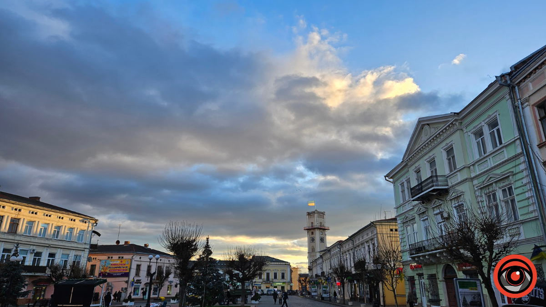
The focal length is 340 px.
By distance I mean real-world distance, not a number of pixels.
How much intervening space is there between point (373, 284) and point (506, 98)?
2202cm

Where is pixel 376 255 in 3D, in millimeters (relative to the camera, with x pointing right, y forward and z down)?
(10179, 33188, 10067)

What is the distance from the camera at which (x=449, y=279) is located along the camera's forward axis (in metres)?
21.9

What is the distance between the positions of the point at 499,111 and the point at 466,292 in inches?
358

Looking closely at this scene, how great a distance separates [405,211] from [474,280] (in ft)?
49.7

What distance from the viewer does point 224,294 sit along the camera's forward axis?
116ft

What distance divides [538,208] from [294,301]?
1708 inches

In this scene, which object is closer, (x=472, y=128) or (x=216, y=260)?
(x=472, y=128)

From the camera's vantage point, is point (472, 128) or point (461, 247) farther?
point (472, 128)

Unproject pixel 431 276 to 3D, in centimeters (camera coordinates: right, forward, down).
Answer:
(1123, 2397, 876)

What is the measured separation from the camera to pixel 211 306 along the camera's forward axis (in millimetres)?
31672

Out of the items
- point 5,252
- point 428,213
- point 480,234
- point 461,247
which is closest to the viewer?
point 461,247

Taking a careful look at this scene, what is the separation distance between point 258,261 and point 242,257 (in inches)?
184

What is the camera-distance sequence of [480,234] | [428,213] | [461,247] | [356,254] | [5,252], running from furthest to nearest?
[356,254], [5,252], [428,213], [480,234], [461,247]

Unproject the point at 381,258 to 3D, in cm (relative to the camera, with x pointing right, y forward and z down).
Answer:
(959, 2970, 925)

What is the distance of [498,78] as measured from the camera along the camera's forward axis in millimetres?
16531

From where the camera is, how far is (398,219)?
99.2ft

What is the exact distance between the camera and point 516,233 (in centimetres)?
1555

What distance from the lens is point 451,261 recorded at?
68.6 ft

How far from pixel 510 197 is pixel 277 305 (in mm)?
33968

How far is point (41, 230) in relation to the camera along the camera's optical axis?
40.8m

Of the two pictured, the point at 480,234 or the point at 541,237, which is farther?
the point at 480,234

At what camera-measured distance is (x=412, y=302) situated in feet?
80.8
